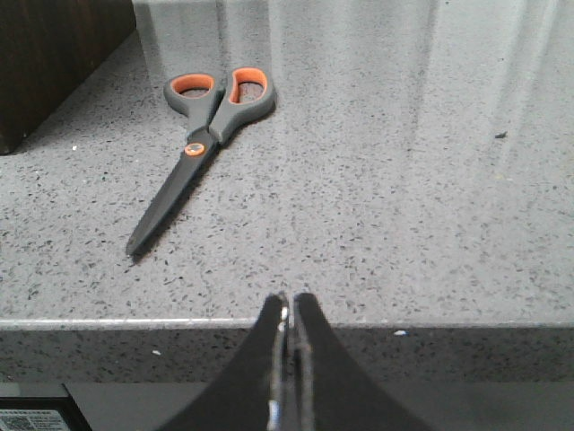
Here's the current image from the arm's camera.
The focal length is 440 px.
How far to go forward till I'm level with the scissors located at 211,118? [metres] Estimated 0.184 m.
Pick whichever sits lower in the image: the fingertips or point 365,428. Point 365,428 is lower in the image.
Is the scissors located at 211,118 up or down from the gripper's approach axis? Go up.
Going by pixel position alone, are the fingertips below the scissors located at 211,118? Yes.
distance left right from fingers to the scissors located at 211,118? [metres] 0.048 m to the left.
